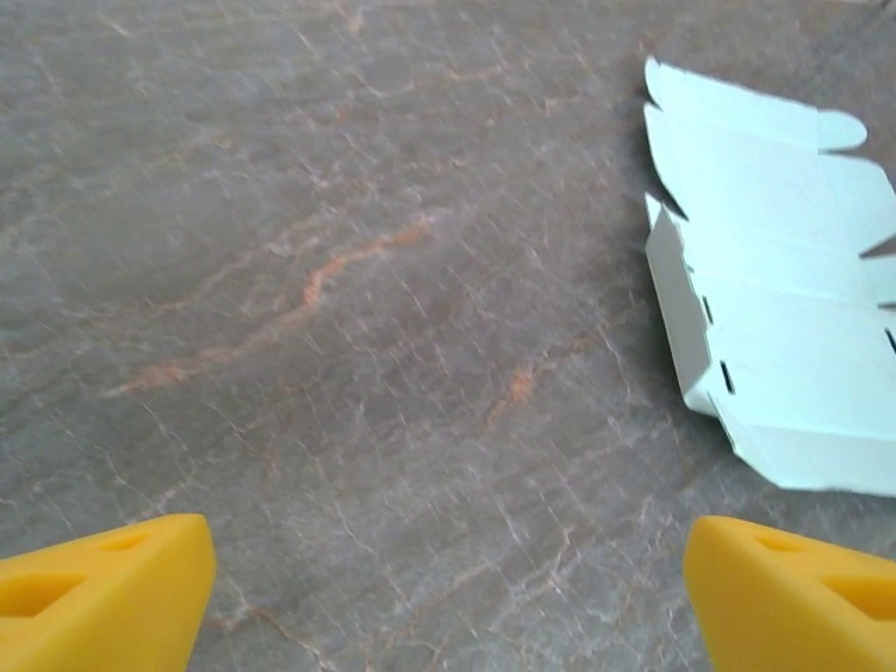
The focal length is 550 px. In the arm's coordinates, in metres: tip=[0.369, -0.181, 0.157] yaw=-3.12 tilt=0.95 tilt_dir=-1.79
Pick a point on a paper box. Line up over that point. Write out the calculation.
Paper box: at (779, 321)
Spot straight below the gripper: (340, 579)
Offset right in the picture ≈ 0.260 m
Offset up in the picture ≈ 0.149 m
Picture right, in the arm's axes = (cos(yaw), sin(yaw)) = (cos(-3.12), sin(-3.12)) = (-1.000, -0.022)
Picture up, in the arm's axes = (-sin(yaw), cos(yaw)) = (0.022, -1.000)
Move = offset right * picture right + offset up * picture up = 0.260 * (-1.000, -0.022) + 0.149 * (0.022, -1.000) = (-0.257, -0.155) m
New position = tip + move = (0.369, -0.181) + (-0.257, -0.155) = (0.112, -0.336) m
Length of the move = sqrt((-0.257)^2 + (-0.155)^2) = 0.300 m
Lined up before moving (within 0.02 m)? 0.300 >= 0.02, so no
